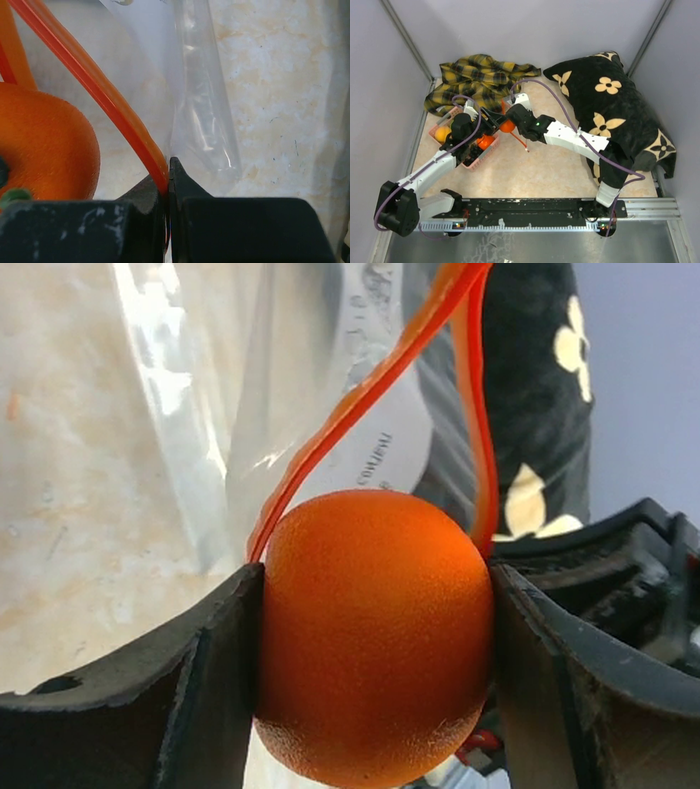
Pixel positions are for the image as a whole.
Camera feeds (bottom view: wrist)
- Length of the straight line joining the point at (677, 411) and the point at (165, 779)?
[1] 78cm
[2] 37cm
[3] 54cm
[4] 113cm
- 1
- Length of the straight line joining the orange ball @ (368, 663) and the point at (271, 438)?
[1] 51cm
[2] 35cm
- 2
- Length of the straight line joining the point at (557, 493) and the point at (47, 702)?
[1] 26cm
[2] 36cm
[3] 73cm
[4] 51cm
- 4
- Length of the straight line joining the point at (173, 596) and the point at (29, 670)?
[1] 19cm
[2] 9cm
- 2
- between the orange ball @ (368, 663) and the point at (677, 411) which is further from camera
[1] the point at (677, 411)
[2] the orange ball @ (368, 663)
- 1
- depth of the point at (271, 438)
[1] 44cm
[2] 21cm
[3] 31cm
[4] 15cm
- 1
